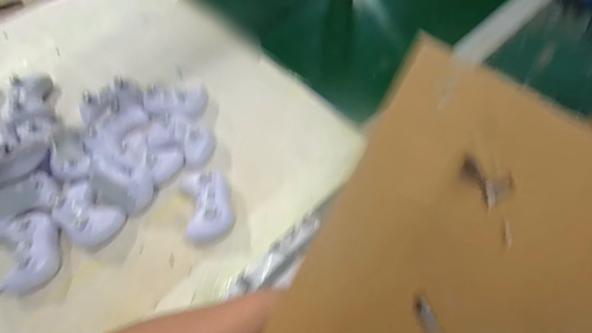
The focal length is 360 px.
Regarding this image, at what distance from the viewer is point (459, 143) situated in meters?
0.276

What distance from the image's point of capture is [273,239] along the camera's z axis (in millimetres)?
534

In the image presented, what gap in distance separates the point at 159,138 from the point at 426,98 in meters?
0.475

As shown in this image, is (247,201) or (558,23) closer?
(247,201)

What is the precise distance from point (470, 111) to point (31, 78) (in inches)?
30.12

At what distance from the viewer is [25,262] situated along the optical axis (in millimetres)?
499

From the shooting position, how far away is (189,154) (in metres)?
0.601

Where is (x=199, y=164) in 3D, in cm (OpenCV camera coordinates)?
(-16.0, -0.4, 59.8)

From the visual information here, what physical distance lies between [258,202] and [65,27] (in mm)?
645

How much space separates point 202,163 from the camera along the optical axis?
0.600 m

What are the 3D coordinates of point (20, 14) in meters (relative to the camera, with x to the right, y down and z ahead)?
(-0.674, -0.372, 0.886)

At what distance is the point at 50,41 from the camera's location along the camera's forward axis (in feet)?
2.512

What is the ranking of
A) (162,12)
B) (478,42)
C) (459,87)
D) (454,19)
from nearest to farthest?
(459,87)
(478,42)
(162,12)
(454,19)

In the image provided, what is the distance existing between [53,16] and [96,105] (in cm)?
40.9

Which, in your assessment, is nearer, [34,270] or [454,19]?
[34,270]

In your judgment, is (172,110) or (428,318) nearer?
(428,318)

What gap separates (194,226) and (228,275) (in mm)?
84

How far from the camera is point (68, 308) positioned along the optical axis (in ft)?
1.678

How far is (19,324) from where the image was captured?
0.505m

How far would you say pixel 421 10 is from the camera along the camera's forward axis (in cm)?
115.6

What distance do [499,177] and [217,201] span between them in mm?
357

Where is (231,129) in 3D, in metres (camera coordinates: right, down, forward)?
(-0.115, -0.066, 0.643)

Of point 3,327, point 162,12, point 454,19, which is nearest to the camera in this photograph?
point 3,327
